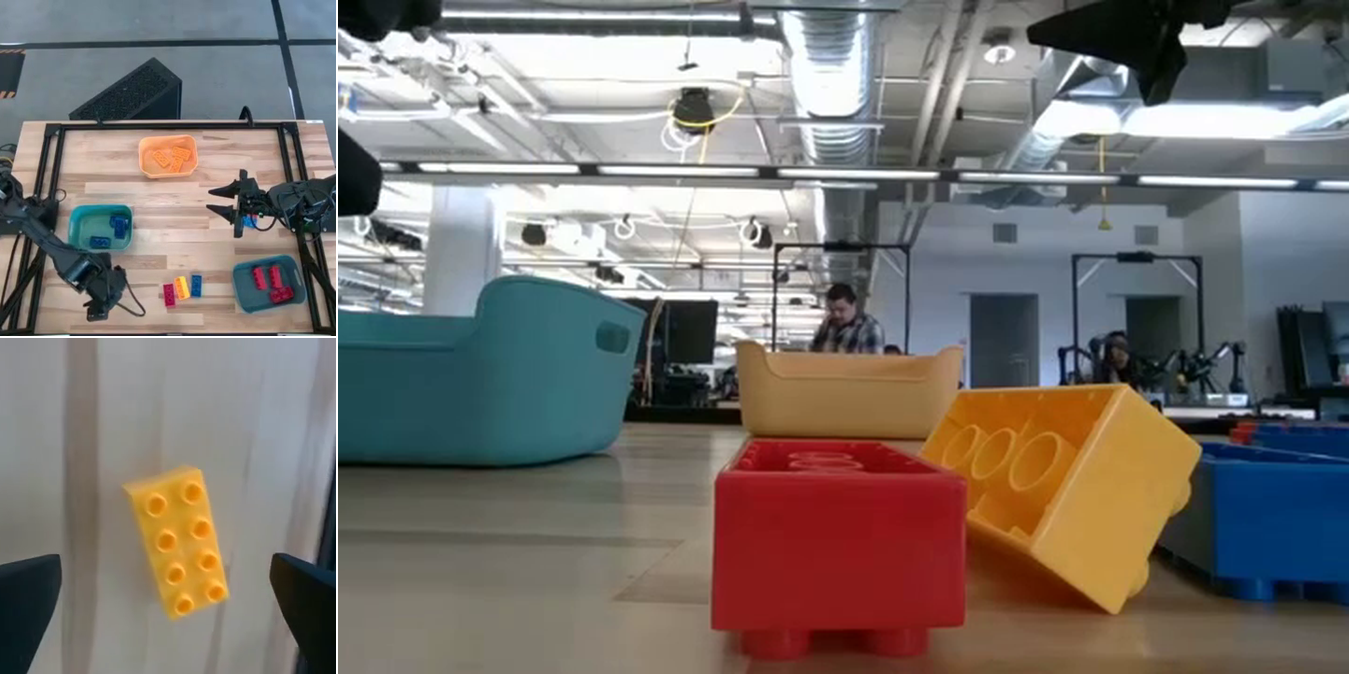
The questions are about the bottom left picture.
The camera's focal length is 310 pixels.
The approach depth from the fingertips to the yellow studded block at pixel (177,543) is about 23 mm.
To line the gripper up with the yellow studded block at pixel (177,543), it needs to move 6 mm to the right.
